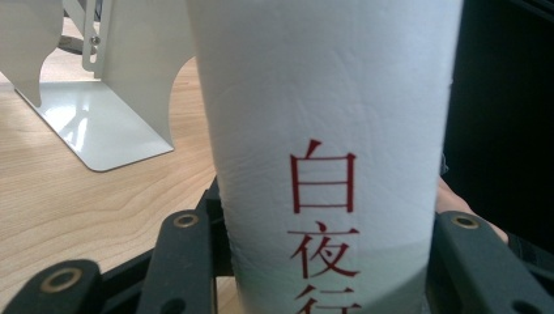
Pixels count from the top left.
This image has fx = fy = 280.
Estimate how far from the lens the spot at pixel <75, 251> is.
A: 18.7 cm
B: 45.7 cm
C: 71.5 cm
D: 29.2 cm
A
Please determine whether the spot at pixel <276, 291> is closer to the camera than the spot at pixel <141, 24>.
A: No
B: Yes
B
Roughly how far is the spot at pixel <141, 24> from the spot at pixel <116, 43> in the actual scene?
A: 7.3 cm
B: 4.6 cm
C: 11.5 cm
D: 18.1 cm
B
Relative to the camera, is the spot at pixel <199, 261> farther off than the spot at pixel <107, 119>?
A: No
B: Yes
A
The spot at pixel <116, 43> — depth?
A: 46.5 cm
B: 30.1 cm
B
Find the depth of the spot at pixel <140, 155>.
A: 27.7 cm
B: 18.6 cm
A
